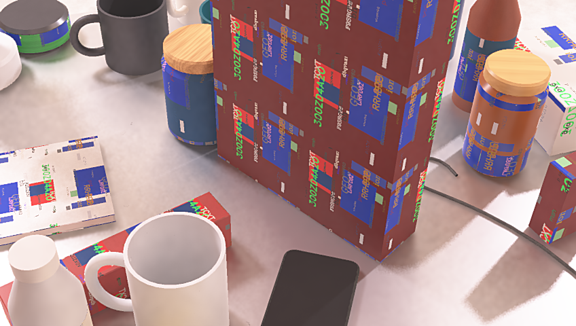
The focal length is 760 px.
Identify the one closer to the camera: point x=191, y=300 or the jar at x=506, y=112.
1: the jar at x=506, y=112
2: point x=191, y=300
2: point x=191, y=300
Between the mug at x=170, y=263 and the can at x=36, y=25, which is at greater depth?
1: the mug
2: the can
2: the can
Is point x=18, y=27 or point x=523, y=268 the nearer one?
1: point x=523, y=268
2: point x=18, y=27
1: point x=523, y=268
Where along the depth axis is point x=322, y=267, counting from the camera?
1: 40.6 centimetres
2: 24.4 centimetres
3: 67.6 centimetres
3: 67.6 centimetres
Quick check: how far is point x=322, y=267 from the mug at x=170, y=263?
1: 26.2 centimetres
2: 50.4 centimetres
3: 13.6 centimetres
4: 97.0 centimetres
3: 13.6 centimetres
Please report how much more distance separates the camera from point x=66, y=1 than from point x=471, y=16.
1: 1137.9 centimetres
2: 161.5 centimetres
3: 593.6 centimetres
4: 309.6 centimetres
2: 161.5 centimetres
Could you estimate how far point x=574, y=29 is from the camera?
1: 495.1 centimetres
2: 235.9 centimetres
2: 235.9 centimetres
